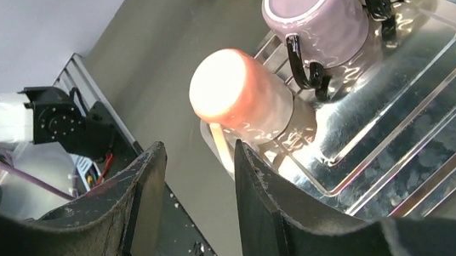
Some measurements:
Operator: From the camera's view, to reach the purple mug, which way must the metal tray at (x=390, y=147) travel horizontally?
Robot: left
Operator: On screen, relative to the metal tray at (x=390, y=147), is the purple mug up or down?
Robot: up
